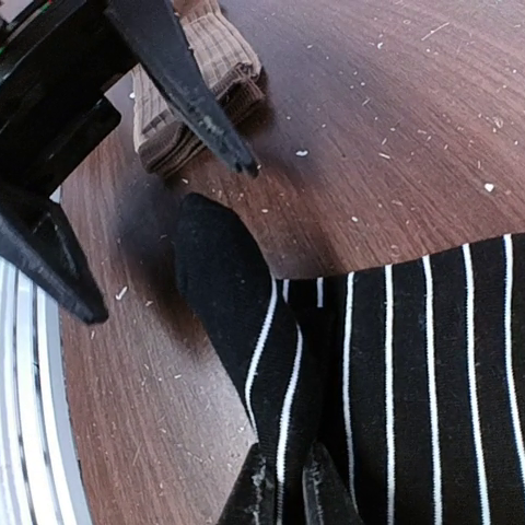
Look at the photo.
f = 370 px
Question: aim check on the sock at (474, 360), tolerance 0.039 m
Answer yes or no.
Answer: no

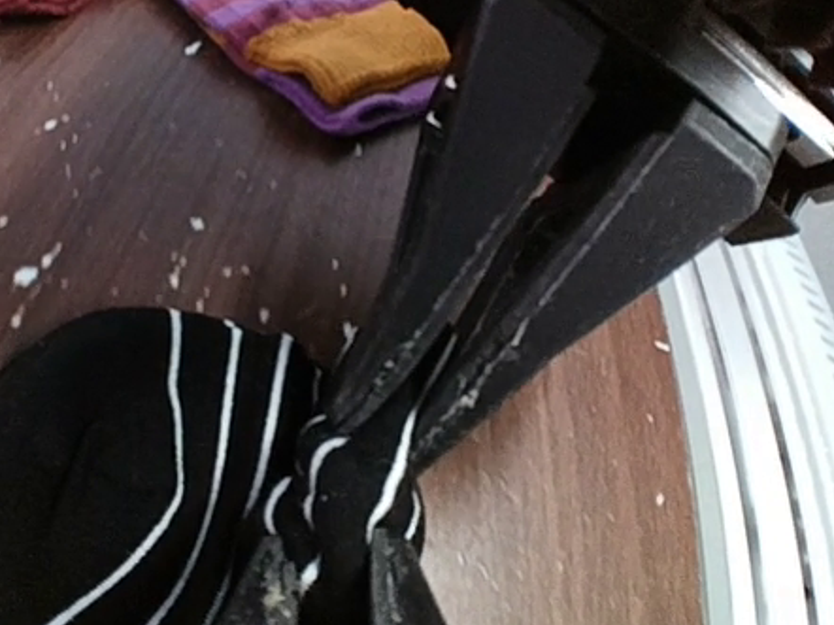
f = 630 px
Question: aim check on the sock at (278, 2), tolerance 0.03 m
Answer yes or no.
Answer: no

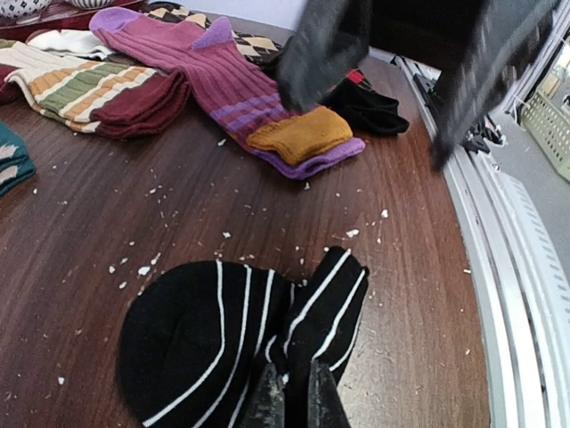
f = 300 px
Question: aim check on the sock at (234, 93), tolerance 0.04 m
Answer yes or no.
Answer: no

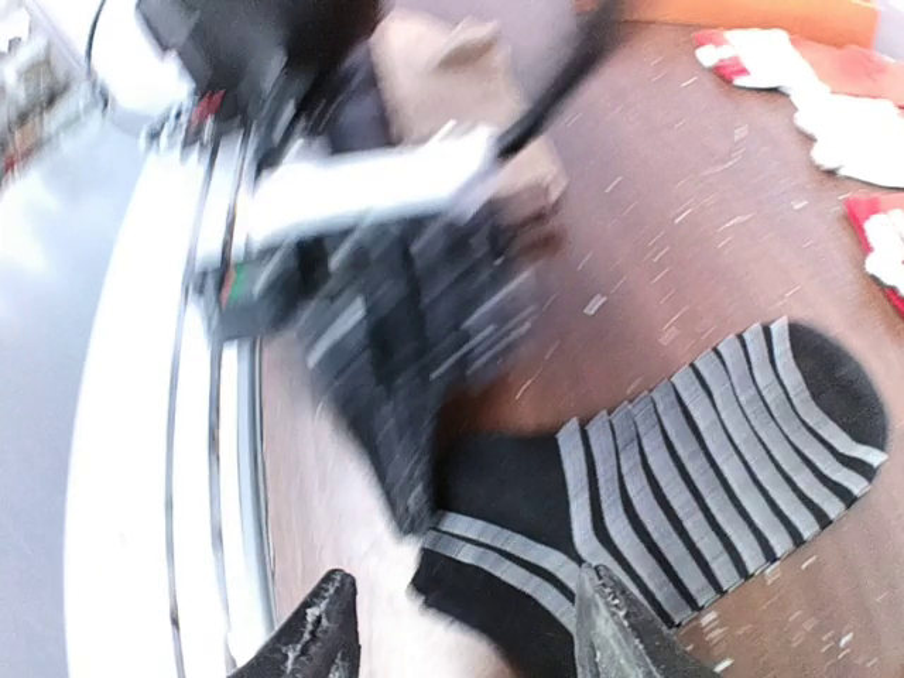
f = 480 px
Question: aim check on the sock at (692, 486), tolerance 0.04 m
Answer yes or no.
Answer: no

